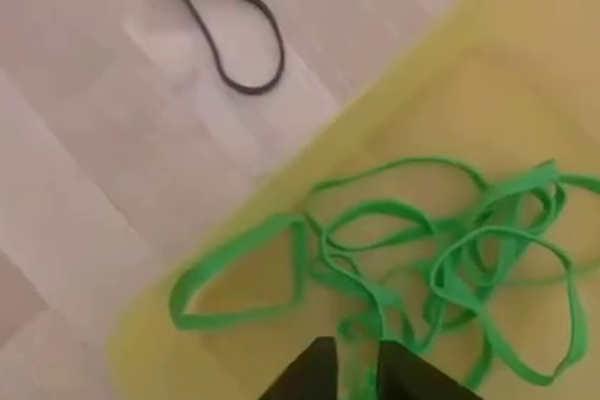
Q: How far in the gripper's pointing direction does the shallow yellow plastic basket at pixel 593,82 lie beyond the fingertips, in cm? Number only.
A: 11.5
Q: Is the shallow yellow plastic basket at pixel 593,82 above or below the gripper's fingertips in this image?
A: above
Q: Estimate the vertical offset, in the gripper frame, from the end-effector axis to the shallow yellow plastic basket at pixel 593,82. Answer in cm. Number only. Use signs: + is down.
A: -5.9
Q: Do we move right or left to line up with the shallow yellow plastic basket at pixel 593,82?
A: right
